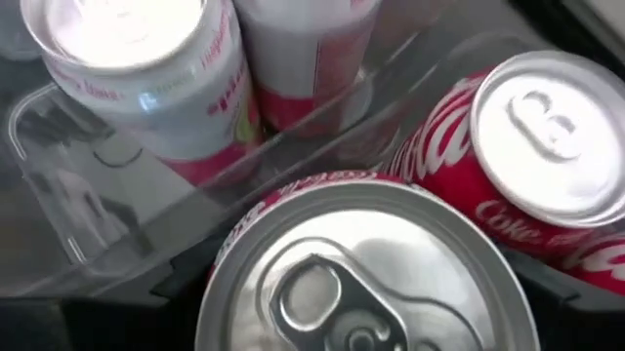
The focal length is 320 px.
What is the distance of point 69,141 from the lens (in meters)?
0.213

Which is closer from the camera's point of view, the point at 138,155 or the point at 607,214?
the point at 607,214

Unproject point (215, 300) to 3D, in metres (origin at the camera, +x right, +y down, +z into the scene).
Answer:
(-0.019, 0.024, 0.061)

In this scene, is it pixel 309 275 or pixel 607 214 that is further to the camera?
pixel 607 214

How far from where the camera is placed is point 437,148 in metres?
0.105

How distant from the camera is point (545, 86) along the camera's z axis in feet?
0.319

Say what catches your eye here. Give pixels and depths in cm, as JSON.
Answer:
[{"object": "red can", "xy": [361, 273], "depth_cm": 6.1}]

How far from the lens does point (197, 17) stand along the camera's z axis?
10.0 cm

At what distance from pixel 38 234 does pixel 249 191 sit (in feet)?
0.437

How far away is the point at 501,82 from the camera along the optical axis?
0.098 metres

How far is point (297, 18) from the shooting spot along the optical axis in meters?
0.111

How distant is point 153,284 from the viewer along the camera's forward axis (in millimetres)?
62

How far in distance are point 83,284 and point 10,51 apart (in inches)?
7.17

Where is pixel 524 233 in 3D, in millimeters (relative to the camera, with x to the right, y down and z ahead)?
(63, 17, 93)

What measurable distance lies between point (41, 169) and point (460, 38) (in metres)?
0.327

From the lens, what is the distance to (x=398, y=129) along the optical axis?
23.5 cm

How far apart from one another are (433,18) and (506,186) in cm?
22.9

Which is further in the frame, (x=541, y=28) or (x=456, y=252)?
(x=541, y=28)
